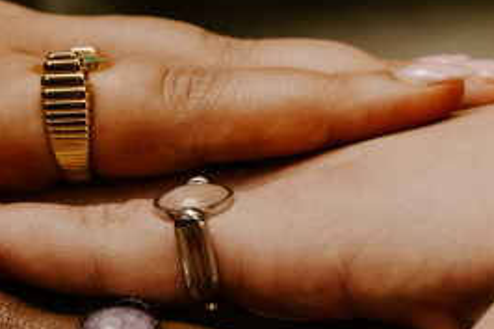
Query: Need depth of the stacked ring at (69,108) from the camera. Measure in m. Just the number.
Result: 0.168
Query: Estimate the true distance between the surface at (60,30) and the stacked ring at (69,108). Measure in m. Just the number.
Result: 0.034
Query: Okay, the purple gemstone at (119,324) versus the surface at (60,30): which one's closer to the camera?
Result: purple gemstone at (119,324)
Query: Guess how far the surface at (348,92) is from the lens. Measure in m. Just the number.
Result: 0.164
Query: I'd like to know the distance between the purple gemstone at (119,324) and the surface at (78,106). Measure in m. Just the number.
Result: 0.040
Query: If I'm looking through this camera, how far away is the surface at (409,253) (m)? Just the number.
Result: 0.147
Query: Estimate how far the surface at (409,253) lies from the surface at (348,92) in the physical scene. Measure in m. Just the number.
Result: 0.033
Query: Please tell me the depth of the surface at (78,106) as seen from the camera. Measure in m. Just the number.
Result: 0.168
